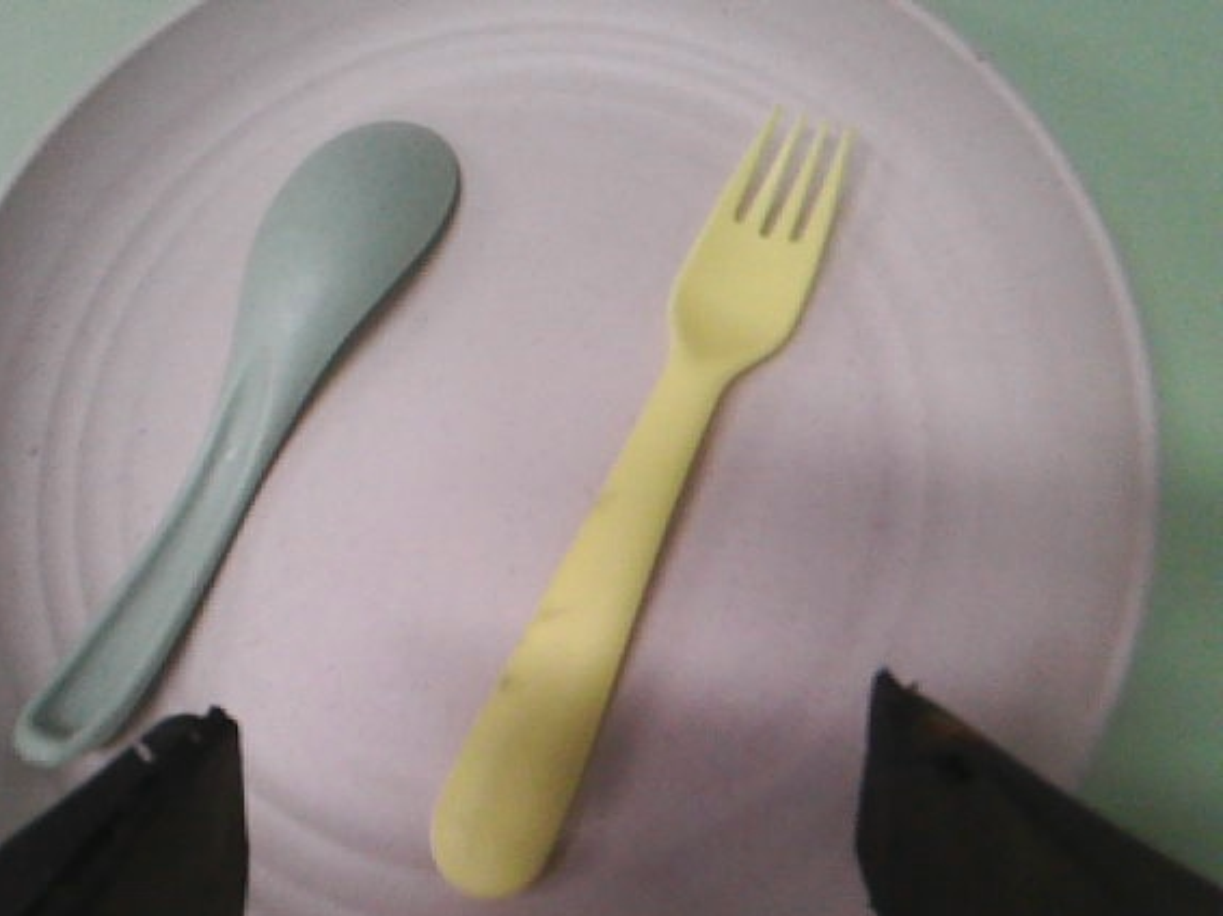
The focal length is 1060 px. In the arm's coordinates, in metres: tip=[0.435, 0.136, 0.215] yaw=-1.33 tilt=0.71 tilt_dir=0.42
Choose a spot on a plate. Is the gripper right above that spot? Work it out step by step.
Plate: pixel (923, 491)
Spot straight below the gripper: (620, 819)
Gap right in the picture ≈ 0.061 m
Gap up in the picture ≈ 0.059 m
Picture right, in the arm's axes = (cos(yaw), sin(yaw)) = (cos(-1.33), sin(-1.33)) = (0.238, -0.971)
Picture up, in the arm's axes = (-sin(yaw), cos(yaw)) = (0.971, 0.238)
Move = gap right × picture right + gap up × picture up = 0.061 × (0.238, -0.971) + 0.059 × (0.971, 0.238) = (0.072, -0.045) m
Target = tip + move = (0.435, 0.136) + (0.072, -0.045) = (0.507, 0.091) m
Length of the move = √(0.072² + (-0.045)²) = 0.085 m
Lined up (within 0.02 m)? 0.085 ≥ 0.02, so no
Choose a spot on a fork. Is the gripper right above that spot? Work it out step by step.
Fork: pixel (740, 292)
Spot straight below the gripper: (620, 819)
Gap right in the picture ≈ 0.029 m
Gap up in the picture ≈ 0.101 m
Picture right, in the arm's axes = (cos(yaw), sin(yaw)) = (cos(-1.33), sin(-1.33)) = (0.238, -0.971)
Picture up, in the arm's axes = (-sin(yaw), cos(yaw)) = (0.971, 0.238)
Move = gap right × picture right + gap up × picture up = 0.029 × (0.238, -0.971) + 0.101 × (0.971, 0.238) = (0.105, -0.004) m
Target = tip + move = (0.435, 0.136) + (0.105, -0.004) = (0.540, 0.132) m
Length of the move = √(0.105² + (-0.004)²) = 0.105 m
Lined up (within 0.02 m)? 0.105 ≥ 0.02, so no
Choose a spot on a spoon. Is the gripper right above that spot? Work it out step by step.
Spoon: pixel (361, 210)
Spot straight below the gripper: (620, 819)
Gap right in the picture ≈ -0.046 m
Gap up in the picture ≈ 0.120 m
Picture right, in the arm's axes = (cos(yaw), sin(yaw)) = (cos(-1.33), sin(-1.33)) = (0.238, -0.971)
Picture up, in the arm's axes = (-sin(yaw), cos(yaw)) = (0.971, 0.238)
Move = gap right × picture right + gap up × picture up = -0.046 × (0.238, -0.971) + 0.120 × (0.971, 0.238) = (0.106, 0.073) m
Target = tip + move = (0.435, 0.136) + (0.106, 0.073) = (0.541, 0.209) m
Length of the move = √(0.106² + 0.073²) = 0.129 m
Lined up (within 0.02 m)? 0.129 ≥ 0.02, so no
